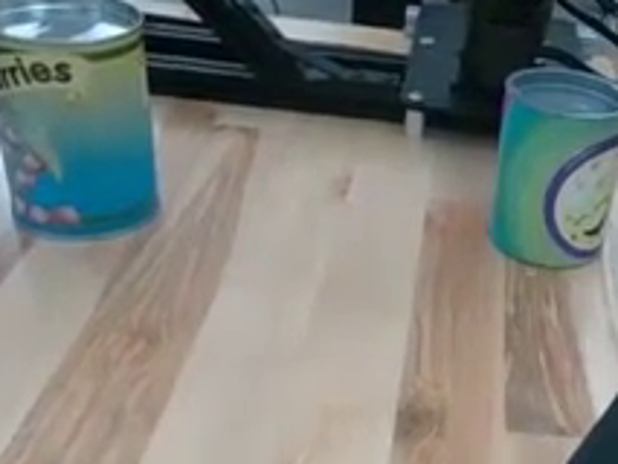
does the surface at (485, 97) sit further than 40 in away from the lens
nope

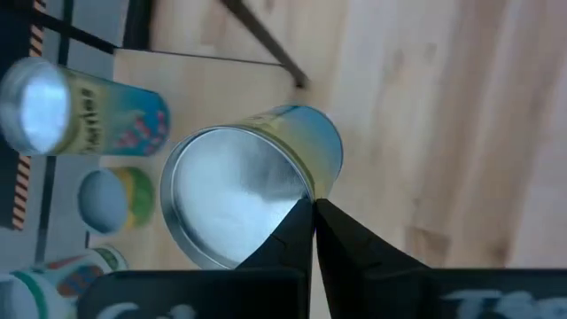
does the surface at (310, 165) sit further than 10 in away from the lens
nope

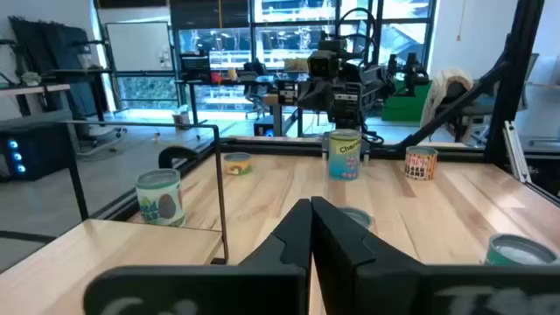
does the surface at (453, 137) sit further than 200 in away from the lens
nope

